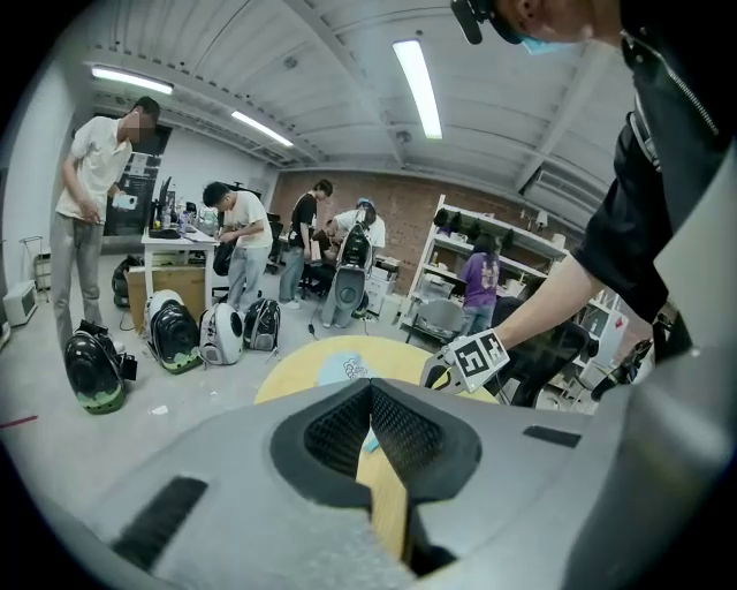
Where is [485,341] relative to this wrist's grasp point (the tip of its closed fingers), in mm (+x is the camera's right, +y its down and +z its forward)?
(183, 27, 139)

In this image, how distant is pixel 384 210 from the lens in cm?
319.5

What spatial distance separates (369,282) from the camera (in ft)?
9.291

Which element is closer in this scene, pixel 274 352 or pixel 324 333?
pixel 274 352

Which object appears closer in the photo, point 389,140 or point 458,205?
point 389,140

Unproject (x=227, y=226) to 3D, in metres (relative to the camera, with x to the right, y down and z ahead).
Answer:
(-1.283, -0.607, 1.264)

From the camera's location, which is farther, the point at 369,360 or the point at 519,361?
the point at 519,361

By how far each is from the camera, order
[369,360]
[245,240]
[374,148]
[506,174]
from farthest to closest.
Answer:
[374,148]
[506,174]
[245,240]
[369,360]

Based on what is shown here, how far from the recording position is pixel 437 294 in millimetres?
2288

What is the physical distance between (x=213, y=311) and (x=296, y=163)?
15.645ft

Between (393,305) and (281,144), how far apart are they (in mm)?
4452

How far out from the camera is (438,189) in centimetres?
274.2

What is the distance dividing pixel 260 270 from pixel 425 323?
1730 millimetres

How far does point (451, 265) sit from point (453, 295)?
2.059ft

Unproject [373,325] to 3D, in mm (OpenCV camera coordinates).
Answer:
(69, 468, 2476)

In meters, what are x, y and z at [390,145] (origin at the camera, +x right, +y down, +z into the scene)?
(0.361, -2.417, 2.331)

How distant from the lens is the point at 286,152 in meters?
3.339

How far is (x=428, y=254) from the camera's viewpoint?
2.740 meters

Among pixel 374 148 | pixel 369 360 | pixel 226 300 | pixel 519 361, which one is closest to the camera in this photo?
pixel 369 360

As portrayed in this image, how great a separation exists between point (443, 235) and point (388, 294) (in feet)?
4.220

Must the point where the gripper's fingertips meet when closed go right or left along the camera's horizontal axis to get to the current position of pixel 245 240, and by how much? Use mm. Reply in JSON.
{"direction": "left", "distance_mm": 1075}

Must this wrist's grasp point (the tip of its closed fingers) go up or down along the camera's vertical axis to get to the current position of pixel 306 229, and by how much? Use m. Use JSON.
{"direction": "up", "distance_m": 0.751}

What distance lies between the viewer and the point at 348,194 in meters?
3.480

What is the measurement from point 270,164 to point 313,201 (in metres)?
3.870

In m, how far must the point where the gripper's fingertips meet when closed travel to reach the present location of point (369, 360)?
0.393

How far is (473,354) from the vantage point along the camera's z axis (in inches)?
9.86

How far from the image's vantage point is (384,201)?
3172 mm
